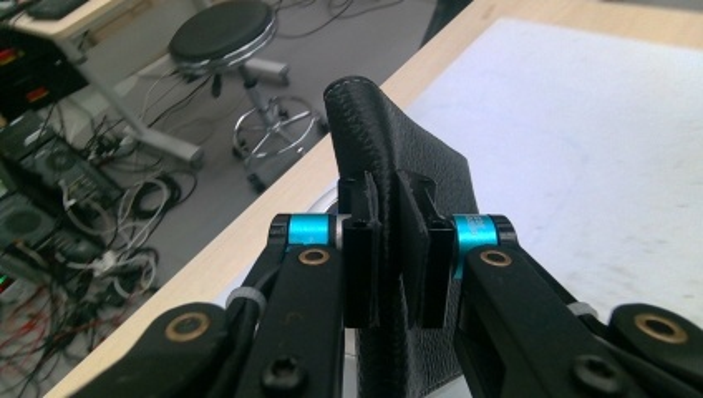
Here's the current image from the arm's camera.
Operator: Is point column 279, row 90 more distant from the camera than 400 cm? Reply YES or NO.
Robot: NO
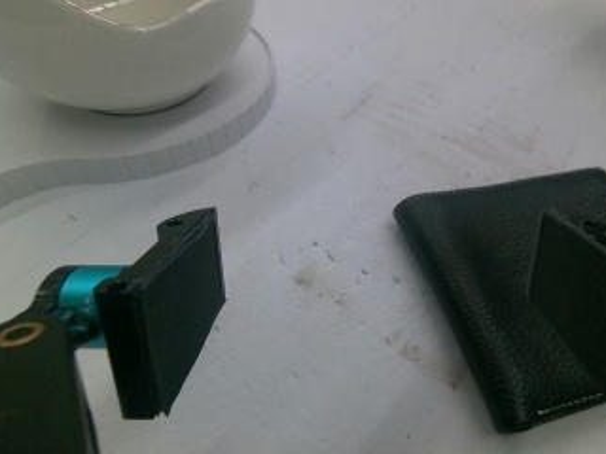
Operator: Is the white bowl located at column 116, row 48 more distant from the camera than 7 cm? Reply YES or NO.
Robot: YES
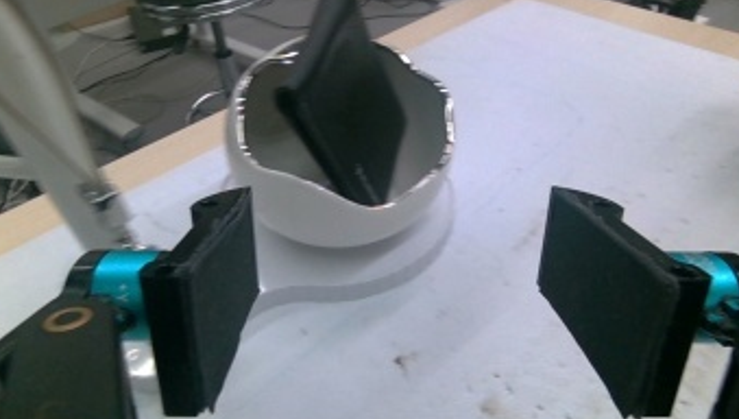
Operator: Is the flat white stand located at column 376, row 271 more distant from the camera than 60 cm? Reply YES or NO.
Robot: NO
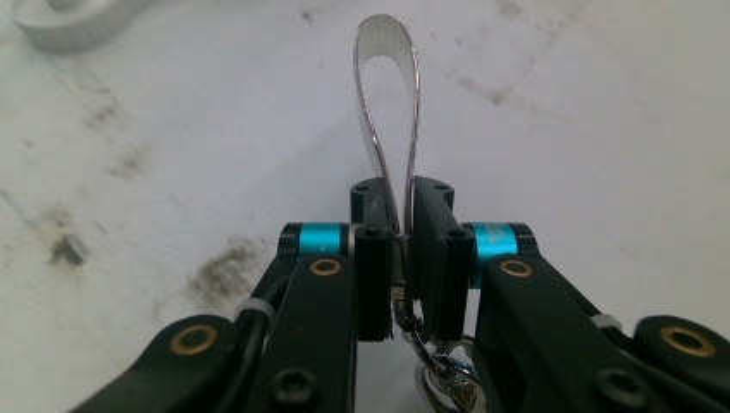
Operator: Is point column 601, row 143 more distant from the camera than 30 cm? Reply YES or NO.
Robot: NO
